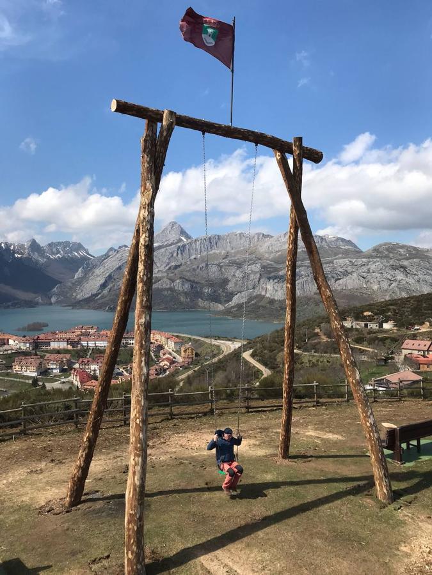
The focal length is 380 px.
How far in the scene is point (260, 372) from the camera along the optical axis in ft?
149

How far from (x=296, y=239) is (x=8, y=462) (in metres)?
8.47

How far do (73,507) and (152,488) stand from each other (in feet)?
4.63

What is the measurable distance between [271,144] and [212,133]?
1.48 metres

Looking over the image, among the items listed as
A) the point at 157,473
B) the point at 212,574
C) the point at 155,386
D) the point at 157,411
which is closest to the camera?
the point at 212,574

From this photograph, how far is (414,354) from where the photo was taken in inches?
1650

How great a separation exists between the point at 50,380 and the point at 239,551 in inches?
2978

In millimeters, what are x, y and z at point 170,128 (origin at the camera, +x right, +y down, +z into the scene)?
(-751, -2640, 6234)

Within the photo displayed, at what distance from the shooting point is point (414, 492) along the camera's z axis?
21.3ft

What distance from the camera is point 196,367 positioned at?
66438 mm

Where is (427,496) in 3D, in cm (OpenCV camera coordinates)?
(355, 353, 634)

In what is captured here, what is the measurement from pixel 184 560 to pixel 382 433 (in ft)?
25.0

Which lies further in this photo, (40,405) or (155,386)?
(155,386)

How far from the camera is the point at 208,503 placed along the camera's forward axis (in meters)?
6.29

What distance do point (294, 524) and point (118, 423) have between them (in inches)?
330

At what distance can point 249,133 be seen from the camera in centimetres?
746

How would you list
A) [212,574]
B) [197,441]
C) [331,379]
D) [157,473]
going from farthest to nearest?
1. [331,379]
2. [197,441]
3. [157,473]
4. [212,574]

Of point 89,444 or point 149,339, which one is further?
point 89,444

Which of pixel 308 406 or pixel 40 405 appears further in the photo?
pixel 308 406

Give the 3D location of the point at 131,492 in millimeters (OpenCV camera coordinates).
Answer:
(-1078, 2618, 4812)

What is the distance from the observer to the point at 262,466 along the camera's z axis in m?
7.99

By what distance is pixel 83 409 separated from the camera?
474 inches

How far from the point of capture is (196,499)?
21.2 feet
